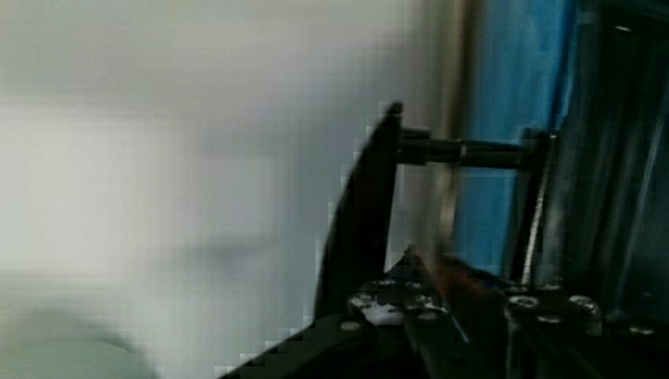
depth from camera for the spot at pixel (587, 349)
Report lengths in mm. 93 mm
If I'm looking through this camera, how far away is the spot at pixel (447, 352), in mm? 91 mm
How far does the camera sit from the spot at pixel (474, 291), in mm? 135 mm
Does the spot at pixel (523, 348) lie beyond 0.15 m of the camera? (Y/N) N
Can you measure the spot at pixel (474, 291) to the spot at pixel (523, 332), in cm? 2.5 cm
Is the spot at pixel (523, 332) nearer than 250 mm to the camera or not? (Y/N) Y
